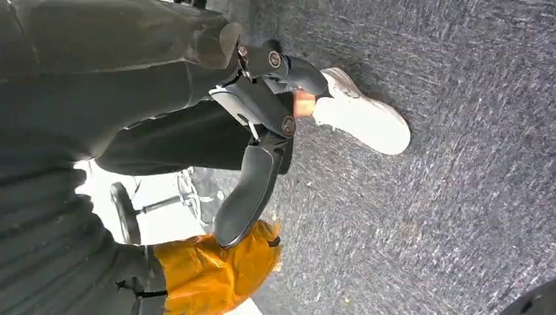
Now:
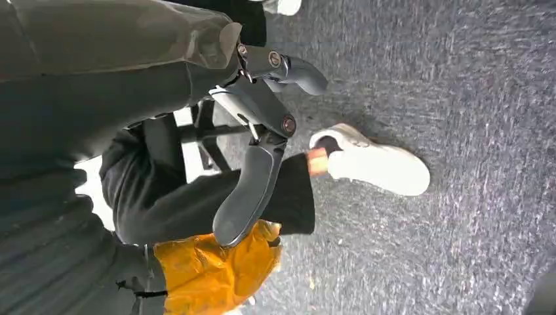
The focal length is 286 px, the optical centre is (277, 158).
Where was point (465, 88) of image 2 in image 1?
[471, 57]
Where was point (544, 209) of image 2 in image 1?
[502, 189]
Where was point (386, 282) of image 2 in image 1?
[343, 226]
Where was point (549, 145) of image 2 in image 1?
[530, 132]
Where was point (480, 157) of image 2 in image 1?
[463, 131]
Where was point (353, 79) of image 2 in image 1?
[359, 20]
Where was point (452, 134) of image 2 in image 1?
[443, 102]
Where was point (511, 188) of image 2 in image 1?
[480, 164]
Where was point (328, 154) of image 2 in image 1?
[317, 99]
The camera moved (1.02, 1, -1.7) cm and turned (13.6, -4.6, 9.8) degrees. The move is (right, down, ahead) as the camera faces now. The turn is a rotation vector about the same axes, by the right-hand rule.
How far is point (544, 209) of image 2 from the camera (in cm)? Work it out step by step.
Same point in image 1: (502, 189)
Lens distortion: small
Corrected for the turn = (502, 189) rotated by (-13.6, 4.6, -9.8) degrees = (561, 219)
Disparity in x = 561 - 544 = 17 px
Pixels from centre = 561 - 277 = 284 px
Depth = (focal length * move right - pixels from centre * move ahead) / disparity = (286 * 1.02 - 284 * (-1.7)) / 17 = (291.72 - (-482.8)) / 17 = 774.52 / 17 = 45.6 cm
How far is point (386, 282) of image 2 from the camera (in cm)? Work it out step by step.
Same point in image 1: (343, 226)
Lens distortion: small
Corrected for the turn = (343, 226) rotated by (-13.6, 4.6, -9.8) degrees = (393, 290)
Disparity in y = 290 - 282 = 8 px, too small to triangulate
Estimated depth: about 76.5 cm
